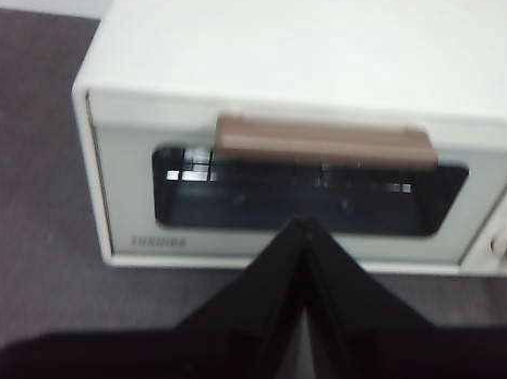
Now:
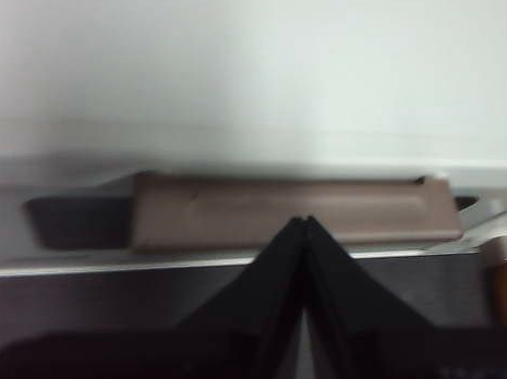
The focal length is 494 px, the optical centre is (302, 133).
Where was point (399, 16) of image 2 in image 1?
[388, 43]
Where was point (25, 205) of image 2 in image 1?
[151, 155]
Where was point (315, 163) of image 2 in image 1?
[327, 107]
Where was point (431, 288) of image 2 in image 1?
[479, 314]
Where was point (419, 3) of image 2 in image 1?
[402, 37]
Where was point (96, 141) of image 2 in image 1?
[197, 90]
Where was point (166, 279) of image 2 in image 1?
hidden
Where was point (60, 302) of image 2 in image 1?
[159, 298]
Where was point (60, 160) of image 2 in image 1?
[177, 100]
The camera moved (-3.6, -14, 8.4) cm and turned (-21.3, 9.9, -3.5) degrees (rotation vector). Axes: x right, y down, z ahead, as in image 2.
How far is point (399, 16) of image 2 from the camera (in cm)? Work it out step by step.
In image 1: (388, 43)
Lens distortion: small
Without the rotation = (388, 43) rotated by (21.3, -9.9, 3.5) degrees = (319, -164)
Shift in y = -164 − 16 = -180 px
Pixels from centre = -164 − 133 = -297 px
Depth = (focal length × move down − pixels from centre × move ahead) / shift = (494 × (-14) − (-297) × 8.4) / (-180) = (-6916 − (-2494.8)) / (-180) = -4421.2 / (-180) = 24.6 cm
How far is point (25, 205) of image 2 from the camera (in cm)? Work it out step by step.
In image 1: (151, 155)
Lens distortion: small
Without the rotation = (151, 155) rotated by (21.3, -9.9, 3.5) degrees = (43, -55)
Shift in y = -55 − 205 = -260 px
Pixels from centre = -55 − 133 = -188 px
Depth = (focal length × move down − pixels from centre × move ahead) / shift = (494 × (-14) − (-188) × 8.4) / (-260) = (-6916 − (-1579.2)) / (-260) = -5336.8 / (-260) = 20.5 cm
